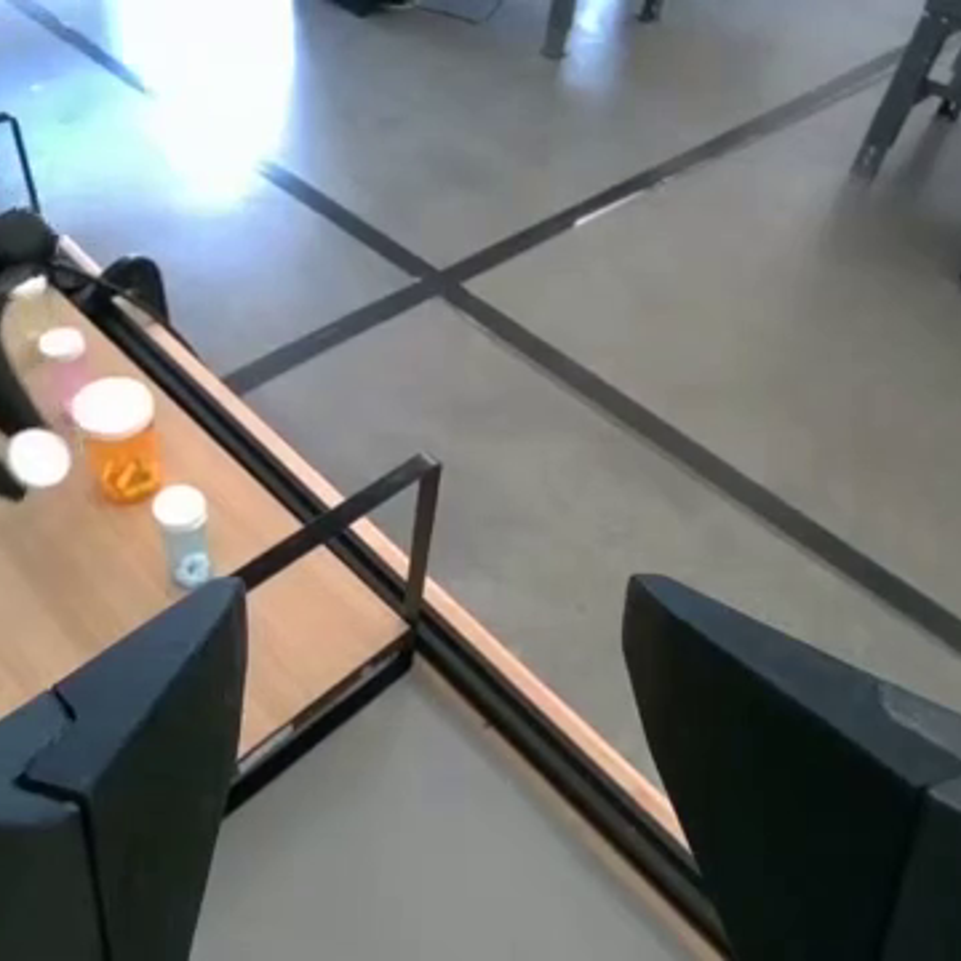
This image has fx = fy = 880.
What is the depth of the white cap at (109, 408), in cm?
47.7
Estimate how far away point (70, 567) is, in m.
0.49
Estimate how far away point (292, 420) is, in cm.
182.5
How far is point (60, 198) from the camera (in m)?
2.38
